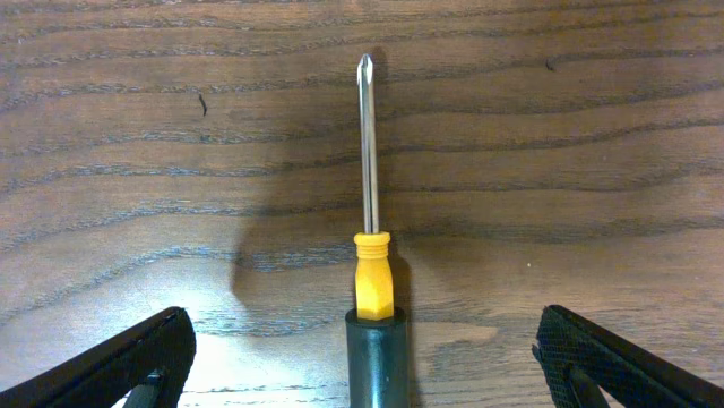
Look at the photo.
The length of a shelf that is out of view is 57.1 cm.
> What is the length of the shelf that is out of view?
The shelf is 57.1 cm long.
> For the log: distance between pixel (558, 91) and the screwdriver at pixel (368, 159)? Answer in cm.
6.2
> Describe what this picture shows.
A screwdriver with a yellow and dark handle lies on a brown wood-grain surface, with two black gripper fingers at the lower corners of the view.
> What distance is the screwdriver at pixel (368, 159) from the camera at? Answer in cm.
11.2
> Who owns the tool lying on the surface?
The photo can't tell who owns it.
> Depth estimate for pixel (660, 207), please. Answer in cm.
11.6
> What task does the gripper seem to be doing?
It seems to be reaching to pick up a screwdriver from a wooden surface.
